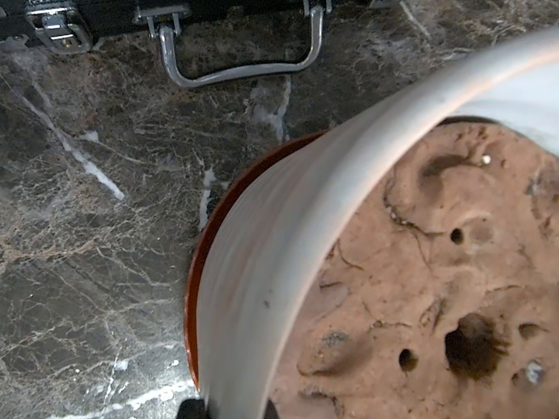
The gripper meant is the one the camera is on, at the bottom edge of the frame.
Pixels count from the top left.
The forward distance from the fingertips along the tool axis to the metal handle at (242, 71) is 7 inches.
In the wrist camera view, aligning the jaws with the metal handle at (242, 71) takes a move of 0 inches to the right and 2 inches up.
